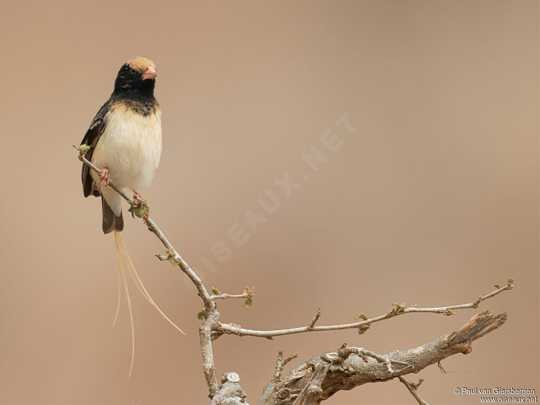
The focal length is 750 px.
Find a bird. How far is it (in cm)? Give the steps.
Pixel: (125, 160)
Endpoints: (129, 376), (131, 58)
Span in pixels = √((131 − 129)² + (376 − 58)²) = 318 px
True span ≈ 21.4 cm
Depth = focal length × true span / span in pixels = 750 × 21.4 / 318 = 50.5 cm
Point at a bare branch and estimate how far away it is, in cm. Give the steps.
Pixel: (362, 322)
Endpoints: (220, 331), (511, 288)
Span in pixels = √((511 − 220)² + (331 − 288)²) = 294 px
True span ≈ 16.2 cm
Depth = focal length × true span / span in pixels = 750 × 16.2 / 294 = 41.3 cm
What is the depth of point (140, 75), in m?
0.505
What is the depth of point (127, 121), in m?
0.497
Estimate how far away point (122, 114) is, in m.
0.498
